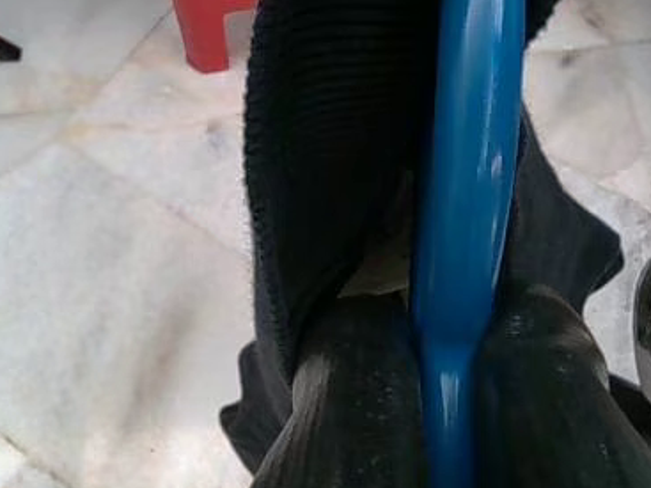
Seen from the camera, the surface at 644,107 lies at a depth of 93 cm.
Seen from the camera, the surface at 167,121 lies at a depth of 96 cm.
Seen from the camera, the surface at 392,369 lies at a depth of 7 cm.
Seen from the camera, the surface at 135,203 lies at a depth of 92 cm.
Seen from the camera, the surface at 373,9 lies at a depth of 8 cm.
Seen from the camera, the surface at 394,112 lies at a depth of 8 cm.
